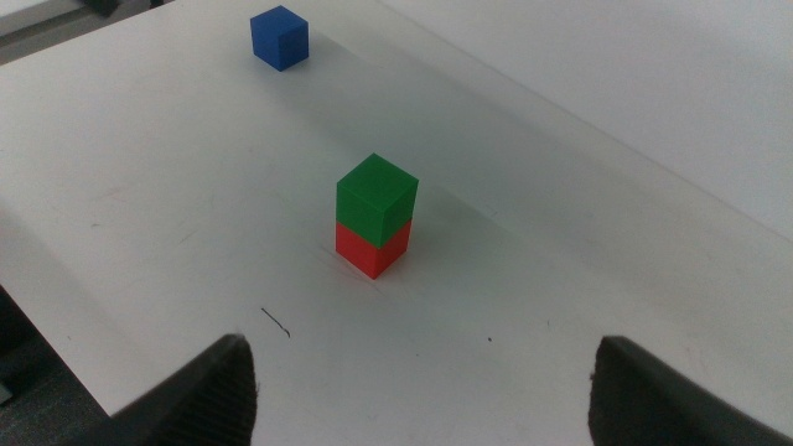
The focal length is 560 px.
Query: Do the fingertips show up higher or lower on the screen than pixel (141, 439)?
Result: higher
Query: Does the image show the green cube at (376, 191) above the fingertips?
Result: yes
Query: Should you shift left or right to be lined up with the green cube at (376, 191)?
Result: left
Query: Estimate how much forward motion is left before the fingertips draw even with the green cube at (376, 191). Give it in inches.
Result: roughly 13.5 inches
